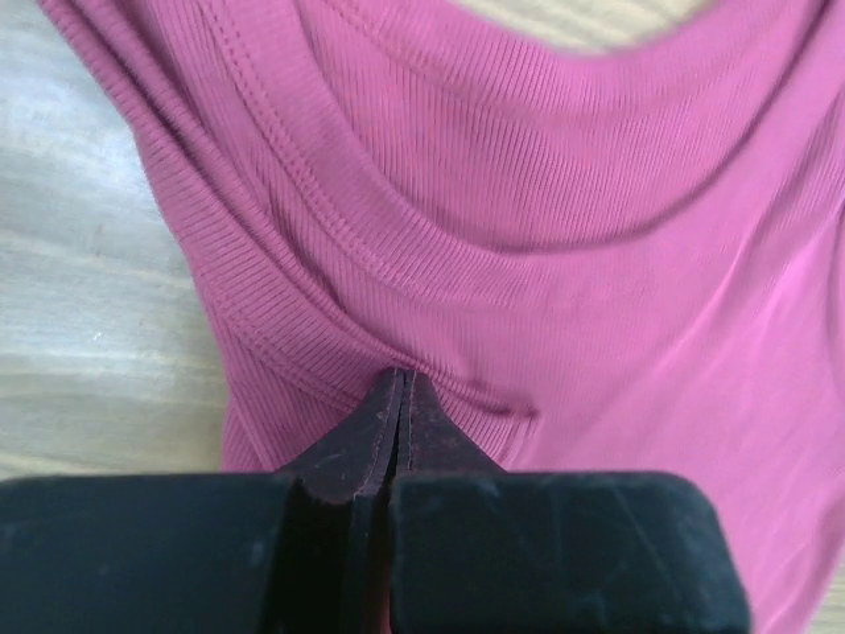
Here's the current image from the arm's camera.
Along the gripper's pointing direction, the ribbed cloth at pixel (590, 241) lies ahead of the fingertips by 3.7 centimeters.
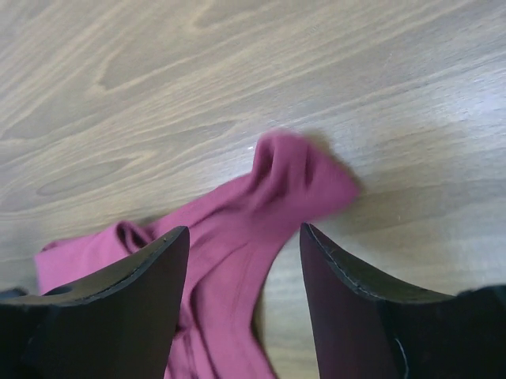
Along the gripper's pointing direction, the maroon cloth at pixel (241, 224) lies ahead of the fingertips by 3.5 centimeters.
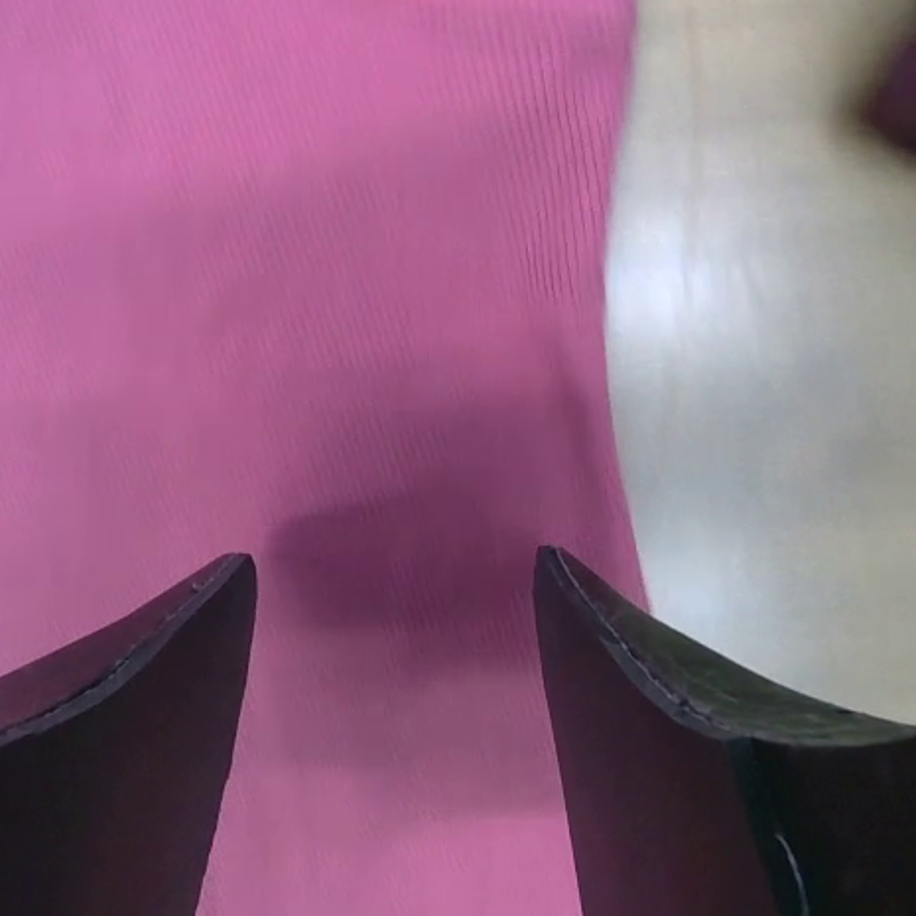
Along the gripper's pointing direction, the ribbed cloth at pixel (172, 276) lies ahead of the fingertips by 4.8 centimeters.
